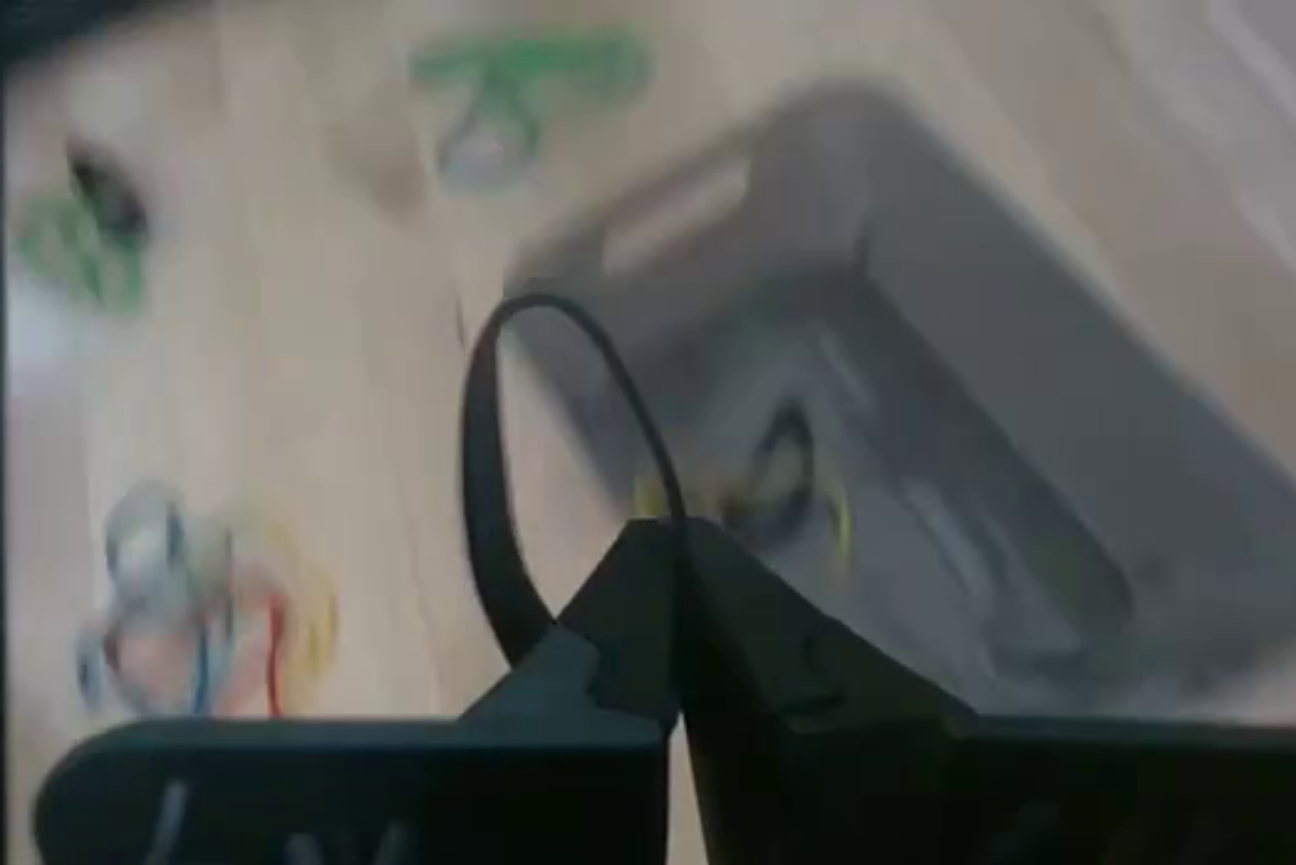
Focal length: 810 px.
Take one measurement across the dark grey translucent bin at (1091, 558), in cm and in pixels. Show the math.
Real size: about 26.2 cm
Edge pixels: (671, 173), (1201, 687)
Apparent size = sqrt((1201 - 671)^2 + (687 - 173)^2) = 738 px
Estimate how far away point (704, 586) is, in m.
0.086
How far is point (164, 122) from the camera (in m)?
0.432
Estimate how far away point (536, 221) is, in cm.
35.4
